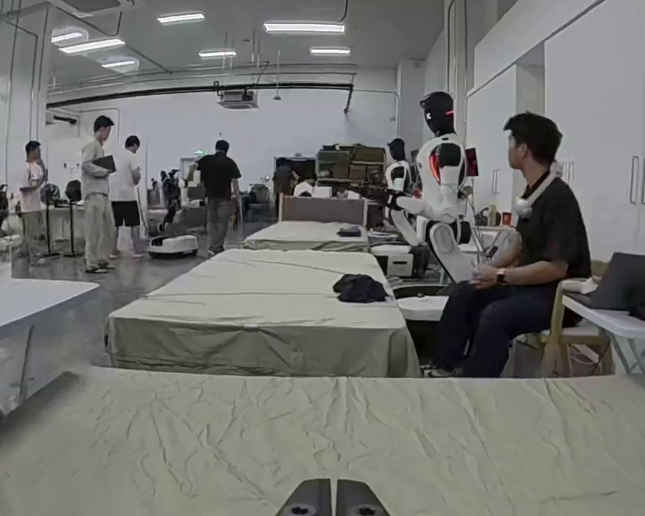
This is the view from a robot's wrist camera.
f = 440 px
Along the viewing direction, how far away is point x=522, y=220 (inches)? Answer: 69 in
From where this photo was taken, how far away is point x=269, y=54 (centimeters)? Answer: 730 cm
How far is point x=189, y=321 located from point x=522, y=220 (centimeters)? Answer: 141 cm
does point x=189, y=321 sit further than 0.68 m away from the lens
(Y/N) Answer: Y
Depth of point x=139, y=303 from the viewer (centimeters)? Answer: 175 cm
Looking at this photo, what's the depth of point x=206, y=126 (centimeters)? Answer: 713 cm
